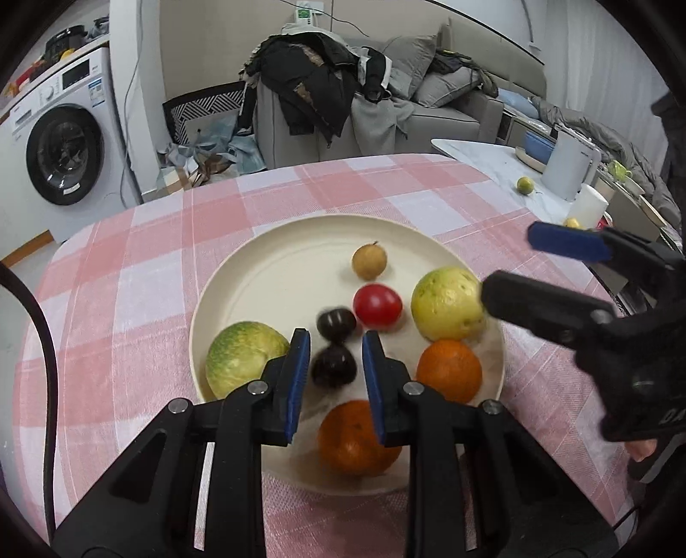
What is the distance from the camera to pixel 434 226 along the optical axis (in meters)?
0.254

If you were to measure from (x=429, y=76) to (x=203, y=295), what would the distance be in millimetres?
1549

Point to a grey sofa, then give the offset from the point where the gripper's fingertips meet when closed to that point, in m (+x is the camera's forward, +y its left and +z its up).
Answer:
(433, 116), offset (0.904, -0.463, 0.753)

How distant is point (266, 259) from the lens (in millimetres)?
192

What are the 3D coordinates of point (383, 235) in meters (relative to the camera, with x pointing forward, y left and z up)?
(0.211, -0.039, 0.027)

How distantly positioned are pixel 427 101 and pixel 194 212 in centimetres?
138.7

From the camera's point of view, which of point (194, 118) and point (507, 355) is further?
point (194, 118)

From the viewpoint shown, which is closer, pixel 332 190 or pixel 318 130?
pixel 332 190

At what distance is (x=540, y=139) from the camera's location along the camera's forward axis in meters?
0.663

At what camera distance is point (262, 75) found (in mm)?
713

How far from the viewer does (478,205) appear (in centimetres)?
29.5

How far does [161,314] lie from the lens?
0.546ft

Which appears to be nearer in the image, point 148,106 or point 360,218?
point 360,218

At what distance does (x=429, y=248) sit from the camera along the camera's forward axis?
19.8cm

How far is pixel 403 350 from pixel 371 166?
26.2cm

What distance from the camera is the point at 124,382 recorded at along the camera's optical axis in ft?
0.410

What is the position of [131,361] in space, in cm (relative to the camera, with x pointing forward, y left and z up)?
(13.7, 14.4, -6.5)

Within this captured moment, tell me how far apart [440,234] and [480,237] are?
0.050 metres
